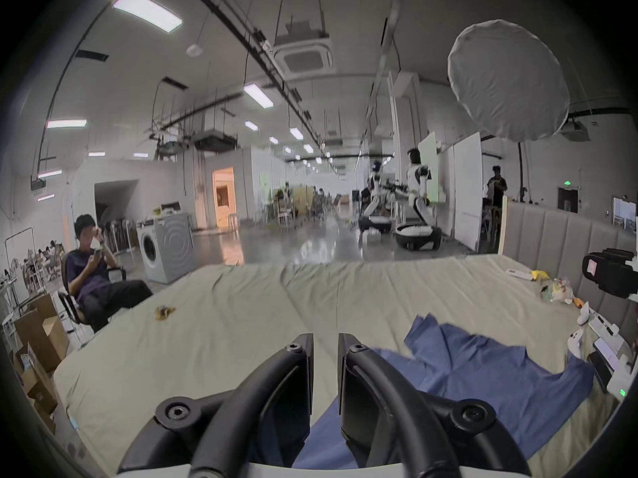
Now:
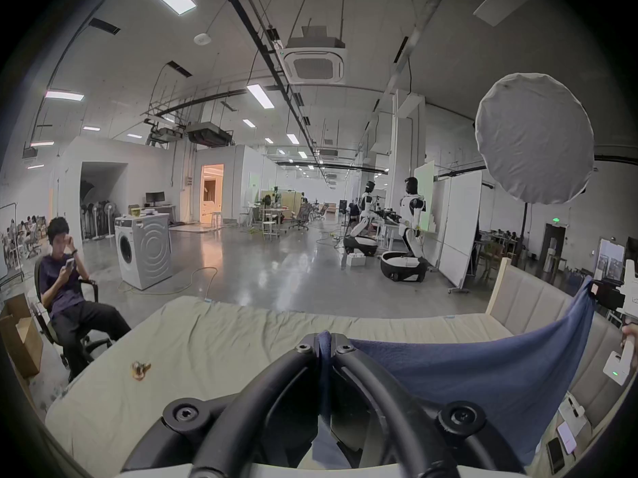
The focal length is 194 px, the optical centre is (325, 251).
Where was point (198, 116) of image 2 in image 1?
[201, 125]
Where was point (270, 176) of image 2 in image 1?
[280, 175]
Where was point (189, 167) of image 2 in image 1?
[200, 175]
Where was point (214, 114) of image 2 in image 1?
[216, 121]
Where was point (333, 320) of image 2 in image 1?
[345, 264]
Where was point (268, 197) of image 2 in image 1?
[280, 192]
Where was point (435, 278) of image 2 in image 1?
[451, 247]
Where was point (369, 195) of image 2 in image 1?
[377, 175]
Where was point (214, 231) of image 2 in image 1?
[232, 232]
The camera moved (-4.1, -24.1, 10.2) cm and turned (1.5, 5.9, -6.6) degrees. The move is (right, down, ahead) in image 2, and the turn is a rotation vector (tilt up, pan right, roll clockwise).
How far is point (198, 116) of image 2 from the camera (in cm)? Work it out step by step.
Same point in image 1: (201, 125)
Lens distortion: too large to triangulate
Depth by eye ≈ 486.0 cm
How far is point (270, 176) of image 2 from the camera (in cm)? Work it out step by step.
Same point in image 1: (280, 175)
Lens distortion: small
Without the rotation = (280, 175) rotated by (-1.5, -5.9, 6.6) degrees = (268, 173)
Disparity in y = 173 - 176 = -3 px, too small to triangulate
Depth by eye ≈ 679.8 cm
